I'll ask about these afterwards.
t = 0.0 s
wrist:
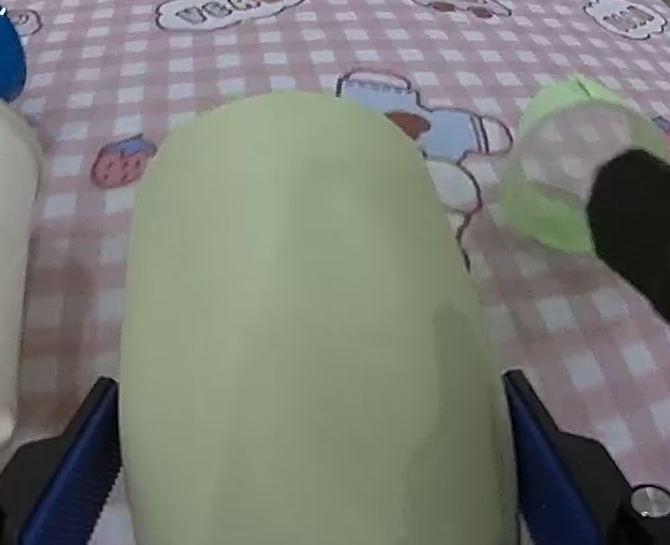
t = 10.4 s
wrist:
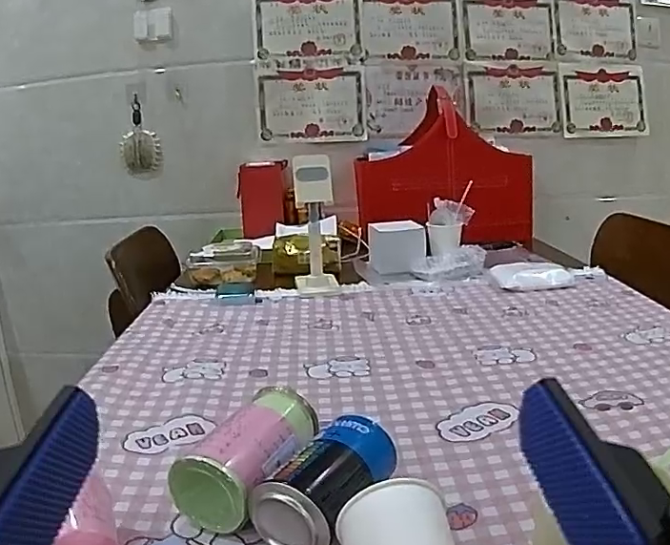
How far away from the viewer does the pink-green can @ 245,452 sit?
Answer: The camera sees the pink-green can @ 245,452 at a depth of 41 centimeters.
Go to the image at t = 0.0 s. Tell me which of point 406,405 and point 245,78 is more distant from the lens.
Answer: Between point 406,405 and point 245,78, the one lying at greater depth is point 245,78.
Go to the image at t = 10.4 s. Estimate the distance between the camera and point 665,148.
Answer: The z-distance from the camera to point 665,148 is 153 centimeters.
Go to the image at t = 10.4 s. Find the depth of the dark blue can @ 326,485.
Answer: The depth at the dark blue can @ 326,485 is 38 centimeters.
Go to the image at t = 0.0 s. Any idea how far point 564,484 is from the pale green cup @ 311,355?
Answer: In the real scene, point 564,484 and the pale green cup @ 311,355 are separated by 4 centimeters, point to point.
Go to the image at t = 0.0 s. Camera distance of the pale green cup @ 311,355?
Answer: The pale green cup @ 311,355 sits 9 centimeters from the camera.
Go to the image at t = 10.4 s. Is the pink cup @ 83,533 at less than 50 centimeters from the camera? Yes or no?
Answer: yes
